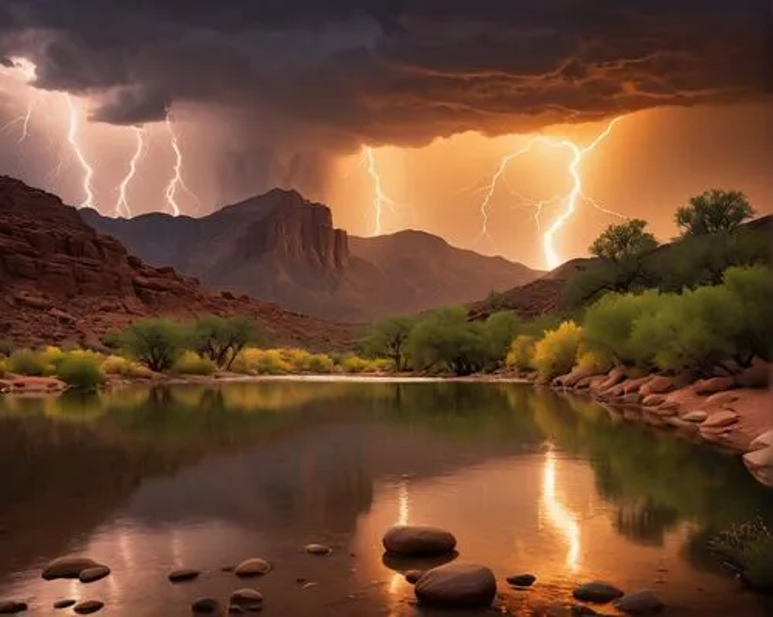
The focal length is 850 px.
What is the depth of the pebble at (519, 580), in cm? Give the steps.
Endpoints: (505, 579), (536, 579)
Real size ≈ 41.4 cm
Size in the image = 536 - 505 = 31 px
Depth = focal length · real size / size in the image = 850 · 41.4 / 31 = 1135.2 cm
